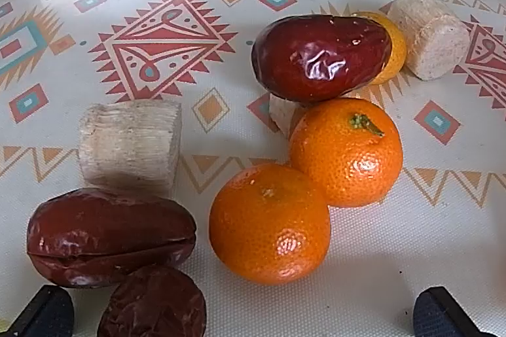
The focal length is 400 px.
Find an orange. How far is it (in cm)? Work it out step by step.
Location: (270, 216)
Edge pixels: (209, 223), (330, 223)
Apparent size = 330 - 209 = 121 px
True size: about 3.3 cm
Distance = focal length * true size / apparent size = 400 * 3.3 / 121 = 10.9 cm
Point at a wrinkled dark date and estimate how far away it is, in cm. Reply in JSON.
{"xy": [153, 323], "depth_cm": 8.8}
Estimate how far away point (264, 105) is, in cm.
16.4
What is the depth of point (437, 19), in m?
0.15
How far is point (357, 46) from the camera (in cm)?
12.0
